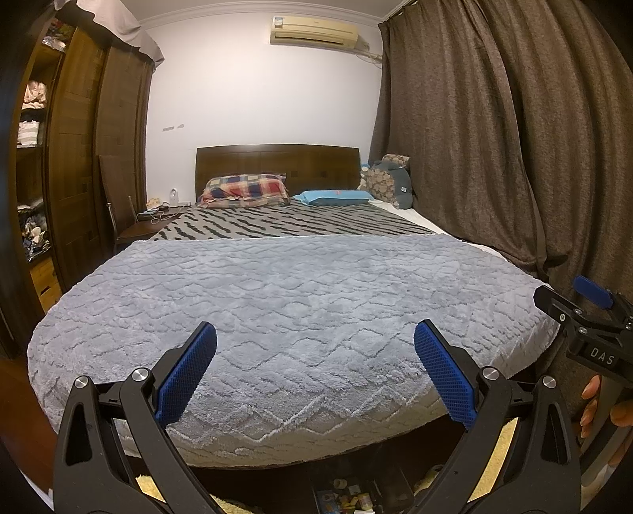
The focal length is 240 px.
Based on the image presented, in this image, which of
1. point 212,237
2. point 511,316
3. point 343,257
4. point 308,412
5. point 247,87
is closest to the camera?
point 308,412

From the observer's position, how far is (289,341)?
38.6 centimetres

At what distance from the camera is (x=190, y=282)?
55.2 cm

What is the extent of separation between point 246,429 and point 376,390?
20.0 cm

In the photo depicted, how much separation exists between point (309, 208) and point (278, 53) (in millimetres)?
1585

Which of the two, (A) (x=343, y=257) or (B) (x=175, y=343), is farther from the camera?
(A) (x=343, y=257)

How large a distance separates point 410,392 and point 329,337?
167 millimetres

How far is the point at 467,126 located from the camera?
1.058 meters

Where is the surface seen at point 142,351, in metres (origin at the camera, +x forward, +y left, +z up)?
(0.312, 0.298, -0.165)

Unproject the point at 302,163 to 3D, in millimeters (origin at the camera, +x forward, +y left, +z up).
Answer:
(2040, 129, 808)

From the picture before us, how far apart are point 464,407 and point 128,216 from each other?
203.0 centimetres

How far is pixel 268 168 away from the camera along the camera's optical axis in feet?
6.497

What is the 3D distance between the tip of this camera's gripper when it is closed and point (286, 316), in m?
0.345

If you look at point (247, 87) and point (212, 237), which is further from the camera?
point (247, 87)

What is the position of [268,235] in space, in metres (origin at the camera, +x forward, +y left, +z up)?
(1.027, 0.206, 0.083)

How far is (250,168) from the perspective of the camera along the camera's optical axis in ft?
6.375

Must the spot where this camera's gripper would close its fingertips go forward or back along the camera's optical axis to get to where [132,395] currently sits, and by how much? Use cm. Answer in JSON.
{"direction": "back", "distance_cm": 7.8}

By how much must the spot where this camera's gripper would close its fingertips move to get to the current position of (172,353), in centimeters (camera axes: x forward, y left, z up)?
(-5.0, 5.9, -0.5)

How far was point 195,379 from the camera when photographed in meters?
0.084

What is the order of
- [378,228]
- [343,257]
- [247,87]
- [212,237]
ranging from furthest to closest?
[247,87] > [378,228] > [212,237] > [343,257]

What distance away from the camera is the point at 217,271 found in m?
0.633

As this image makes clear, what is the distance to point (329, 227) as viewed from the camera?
1.174 meters

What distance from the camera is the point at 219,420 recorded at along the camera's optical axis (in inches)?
10.21

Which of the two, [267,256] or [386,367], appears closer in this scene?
[386,367]

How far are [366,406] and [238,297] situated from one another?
13.76 inches

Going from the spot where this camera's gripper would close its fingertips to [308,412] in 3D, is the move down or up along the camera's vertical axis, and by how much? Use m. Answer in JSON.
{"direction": "down", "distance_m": 0.186}

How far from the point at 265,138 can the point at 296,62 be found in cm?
83.1
